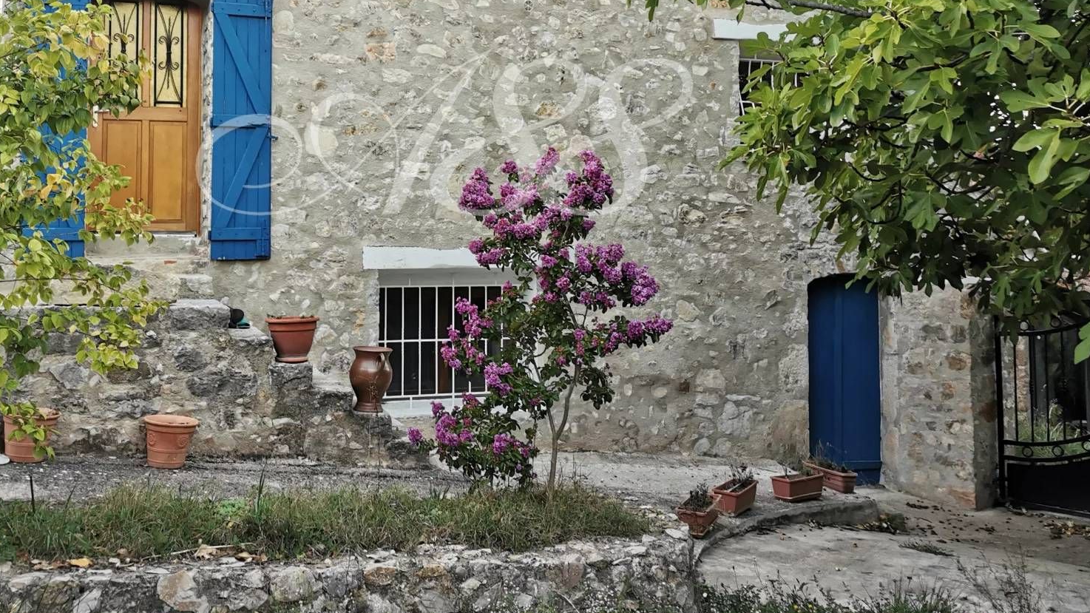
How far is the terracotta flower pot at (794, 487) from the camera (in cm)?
764.8
